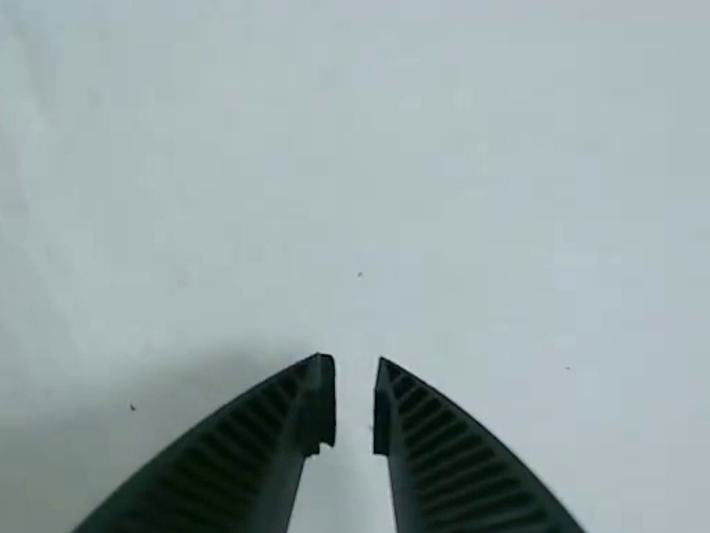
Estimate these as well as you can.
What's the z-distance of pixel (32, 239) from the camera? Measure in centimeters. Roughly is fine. 14 centimeters
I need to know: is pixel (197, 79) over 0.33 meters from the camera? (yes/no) No
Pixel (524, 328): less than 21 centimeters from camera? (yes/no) Yes
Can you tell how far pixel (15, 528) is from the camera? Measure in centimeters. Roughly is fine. 13 centimeters
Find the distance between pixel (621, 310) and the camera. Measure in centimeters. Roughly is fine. 16 centimeters
